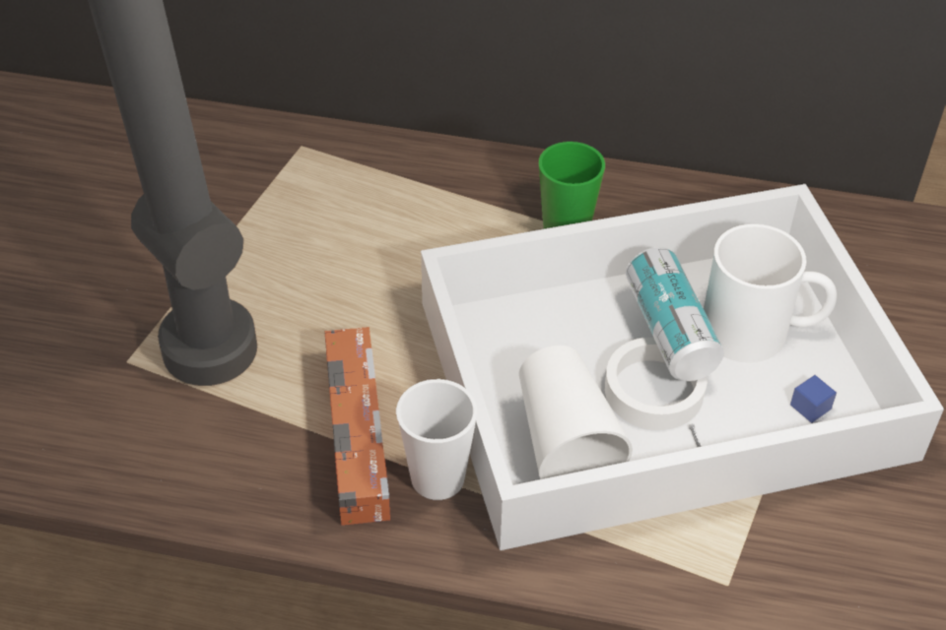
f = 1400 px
How far from the box seen at column 357, row 427 is the point at column 12, row 103 in feet?
Answer: The actual distance between the point at column 12, row 103 and the box seen at column 357, row 427 is close to 2.2ft.
How much distance separates the camera from the block seen at column 813, row 398 in feet?
Answer: The photo places the block seen at column 813, row 398 at a depth of 4.2ft.
What's the camera depth reading for the point at column 120, row 498 in feet?
Answer: Measured from the camera, the point at column 120, row 498 is 4.1ft away.
